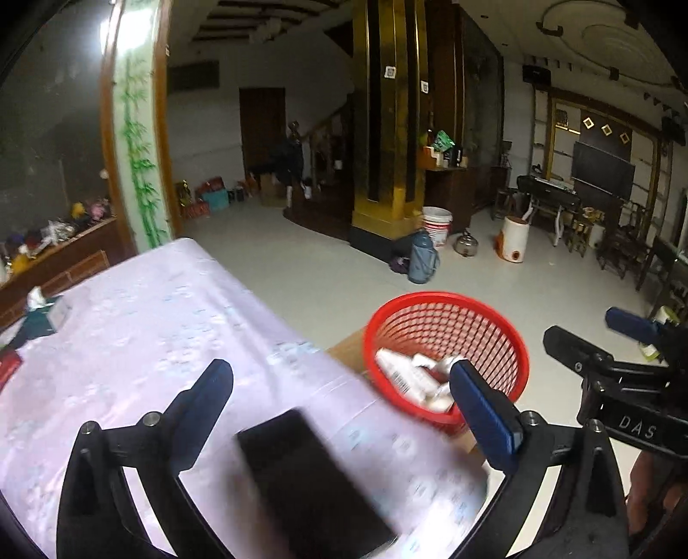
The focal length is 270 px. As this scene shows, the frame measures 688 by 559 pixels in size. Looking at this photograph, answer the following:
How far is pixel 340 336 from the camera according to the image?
1.442 meters

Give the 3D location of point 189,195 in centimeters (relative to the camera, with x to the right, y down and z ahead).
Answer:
(-250.9, -149.8, 365.6)

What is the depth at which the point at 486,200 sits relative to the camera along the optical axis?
3.574 meters

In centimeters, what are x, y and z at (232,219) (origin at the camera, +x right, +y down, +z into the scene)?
(-149.5, -90.5, 331.1)

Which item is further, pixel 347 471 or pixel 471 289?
pixel 471 289

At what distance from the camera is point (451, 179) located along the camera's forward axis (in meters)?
2.188

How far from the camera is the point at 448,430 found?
217 millimetres

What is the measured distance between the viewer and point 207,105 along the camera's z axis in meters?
3.264

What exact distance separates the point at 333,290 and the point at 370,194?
0.841 meters

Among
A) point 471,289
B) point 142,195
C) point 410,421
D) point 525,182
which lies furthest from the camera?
point 525,182

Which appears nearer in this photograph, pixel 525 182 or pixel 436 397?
pixel 436 397

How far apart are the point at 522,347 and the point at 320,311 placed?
1410 millimetres

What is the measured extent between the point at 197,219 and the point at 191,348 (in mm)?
3852

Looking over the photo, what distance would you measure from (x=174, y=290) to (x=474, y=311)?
530 millimetres

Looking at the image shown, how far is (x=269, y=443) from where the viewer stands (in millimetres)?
202

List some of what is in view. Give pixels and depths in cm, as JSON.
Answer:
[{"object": "blurred black phone", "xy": [314, 477], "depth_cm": 17.3}]

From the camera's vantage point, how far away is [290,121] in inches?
171.75

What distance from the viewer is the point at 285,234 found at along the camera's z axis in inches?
107.91
